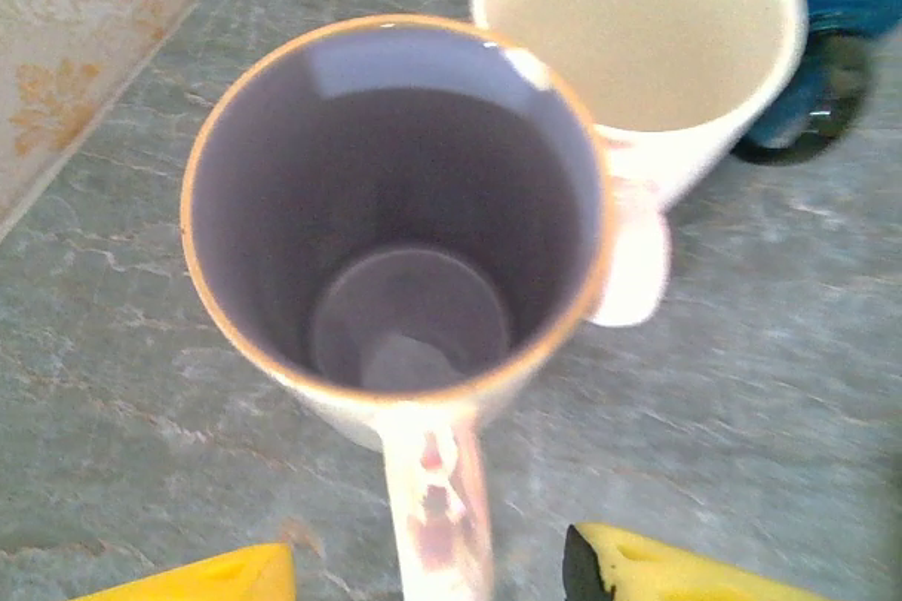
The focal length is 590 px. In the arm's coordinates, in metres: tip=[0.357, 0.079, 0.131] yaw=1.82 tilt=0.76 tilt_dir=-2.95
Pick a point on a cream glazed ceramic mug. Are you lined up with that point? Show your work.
Cream glazed ceramic mug: pixel (672, 64)
Spot straight below the gripper: (424, 550)
Offset right in the image ≈ 0.073 m
Offset up in the image ≈ 0.127 m
Image right, in the arm's axes = (cos(yaw), sin(yaw)) = (cos(1.82), sin(1.82)) = (-0.247, 0.969)
Image up, in the arm's axes = (-sin(yaw), cos(yaw)) = (-0.969, -0.247)
Move = offset right × image right + offset up × image up = 0.073 × (-0.247, 0.969) + 0.127 × (-0.969, -0.247) = (-0.141, 0.039) m
Target = tip + move = (0.357, 0.079) + (-0.141, 0.039) = (0.216, 0.118) m
Length of the move = √((-0.141)² + 0.039²) = 0.146 m
Lined up (within 0.02 m)? 0.146 ≥ 0.02, so no
